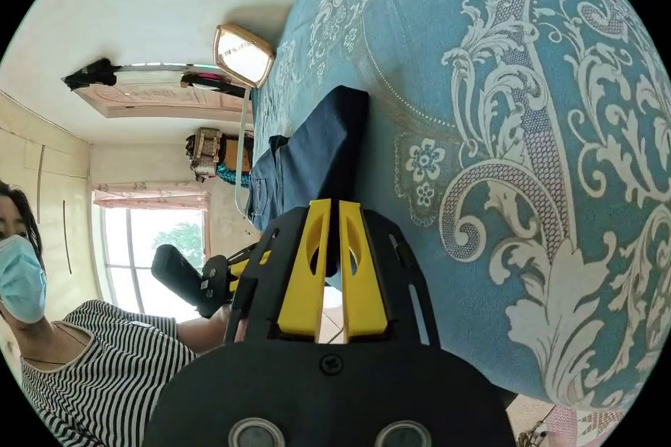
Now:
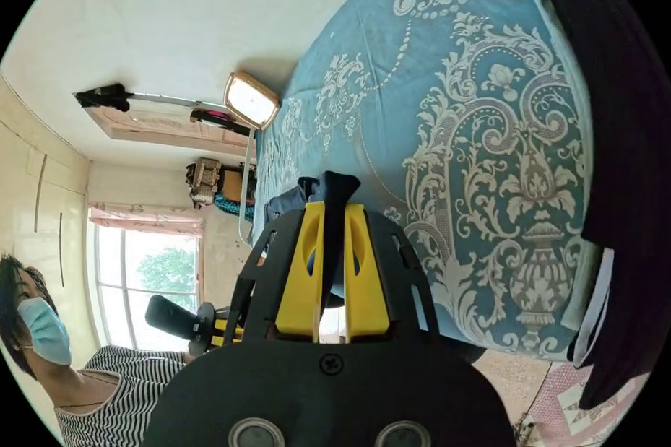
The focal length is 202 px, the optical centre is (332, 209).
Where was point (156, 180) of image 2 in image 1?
[157, 155]
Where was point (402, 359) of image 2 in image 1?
on the gripper
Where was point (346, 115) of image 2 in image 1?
[345, 31]
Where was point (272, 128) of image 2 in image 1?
[267, 84]
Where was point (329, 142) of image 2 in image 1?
[324, 71]
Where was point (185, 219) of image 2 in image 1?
[189, 192]
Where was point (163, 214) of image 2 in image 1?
[166, 189]
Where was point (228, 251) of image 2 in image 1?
[235, 224]
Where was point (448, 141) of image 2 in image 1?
[522, 13]
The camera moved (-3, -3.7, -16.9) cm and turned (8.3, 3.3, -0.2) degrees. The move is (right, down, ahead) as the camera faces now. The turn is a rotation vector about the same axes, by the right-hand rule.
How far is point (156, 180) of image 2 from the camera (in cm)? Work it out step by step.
Same point in image 1: (157, 155)
Lens distortion: too large to triangulate
Depth by eye ≈ 255.1 cm
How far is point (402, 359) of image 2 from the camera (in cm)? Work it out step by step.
Same point in image 1: it moves with the camera, so can't triangulate
Depth by eye ≈ 4.5 cm
